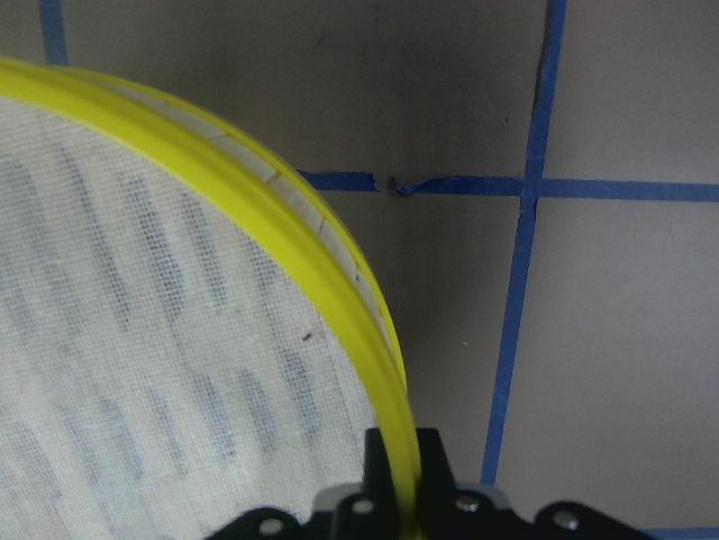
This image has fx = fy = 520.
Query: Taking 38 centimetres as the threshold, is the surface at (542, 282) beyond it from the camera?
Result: No
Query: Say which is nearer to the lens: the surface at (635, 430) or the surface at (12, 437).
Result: The surface at (12, 437)
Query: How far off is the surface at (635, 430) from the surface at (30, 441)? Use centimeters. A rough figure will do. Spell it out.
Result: Thirty-three centimetres
